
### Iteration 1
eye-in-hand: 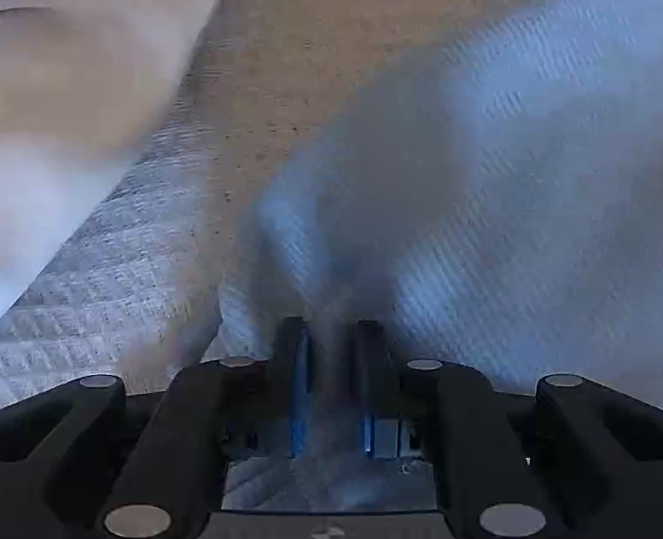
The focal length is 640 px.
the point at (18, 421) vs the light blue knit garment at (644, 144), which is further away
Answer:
The light blue knit garment at (644, 144)
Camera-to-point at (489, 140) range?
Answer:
Approximately 152 millimetres

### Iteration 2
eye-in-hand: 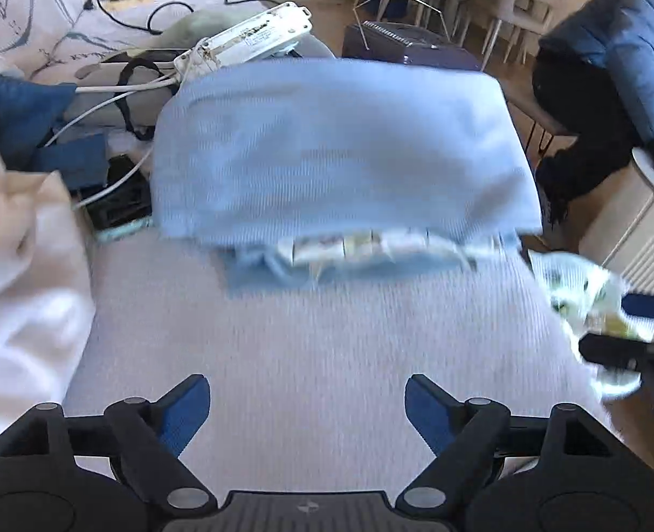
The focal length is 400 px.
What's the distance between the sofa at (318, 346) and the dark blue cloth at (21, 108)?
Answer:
Approximately 391 millimetres
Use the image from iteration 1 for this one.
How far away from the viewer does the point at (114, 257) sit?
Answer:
Approximately 170 millimetres
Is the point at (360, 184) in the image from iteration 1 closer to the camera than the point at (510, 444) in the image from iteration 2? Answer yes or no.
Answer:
No
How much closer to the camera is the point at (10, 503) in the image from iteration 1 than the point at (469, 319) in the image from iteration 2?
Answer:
246 millimetres
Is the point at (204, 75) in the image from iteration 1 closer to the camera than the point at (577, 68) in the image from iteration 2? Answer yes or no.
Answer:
Yes
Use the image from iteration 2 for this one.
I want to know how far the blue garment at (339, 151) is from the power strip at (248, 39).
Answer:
Approximately 234 millimetres
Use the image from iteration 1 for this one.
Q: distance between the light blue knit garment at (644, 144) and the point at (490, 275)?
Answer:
Approximately 56 millimetres
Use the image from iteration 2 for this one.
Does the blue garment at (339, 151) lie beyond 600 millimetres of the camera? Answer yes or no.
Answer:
No
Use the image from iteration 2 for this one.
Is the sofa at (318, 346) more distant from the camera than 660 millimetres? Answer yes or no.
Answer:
No
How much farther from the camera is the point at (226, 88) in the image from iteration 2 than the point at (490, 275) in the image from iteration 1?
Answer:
146 millimetres
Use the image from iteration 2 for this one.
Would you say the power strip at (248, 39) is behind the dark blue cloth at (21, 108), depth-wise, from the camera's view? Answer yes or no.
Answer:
Yes
